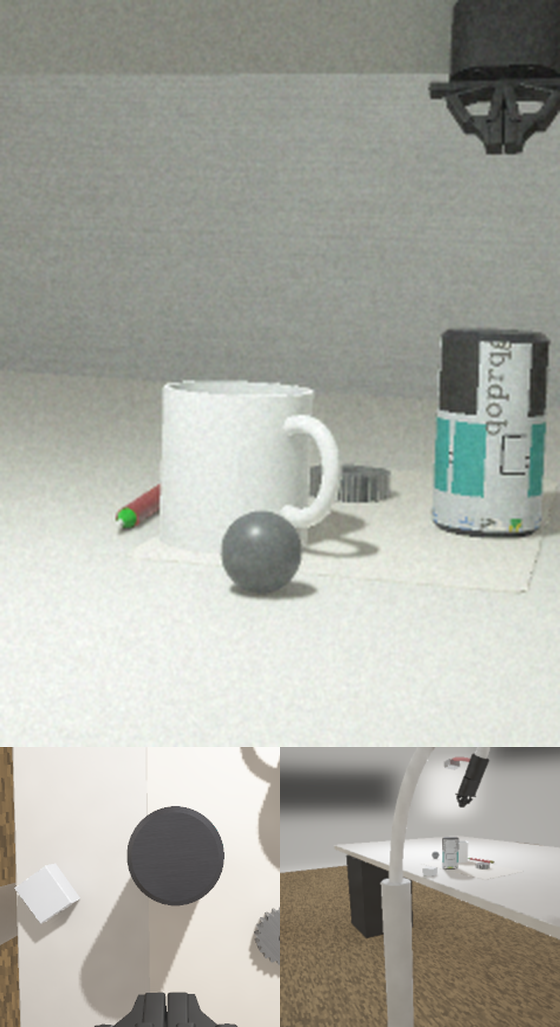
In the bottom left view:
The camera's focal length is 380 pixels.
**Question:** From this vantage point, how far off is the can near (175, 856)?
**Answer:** 253 millimetres

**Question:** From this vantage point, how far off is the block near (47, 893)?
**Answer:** 374 millimetres

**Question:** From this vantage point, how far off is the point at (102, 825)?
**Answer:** 384 millimetres

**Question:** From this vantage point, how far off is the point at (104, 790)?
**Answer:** 379 millimetres

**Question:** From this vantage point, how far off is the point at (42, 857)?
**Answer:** 398 millimetres

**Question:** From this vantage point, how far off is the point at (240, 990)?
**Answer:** 381 millimetres

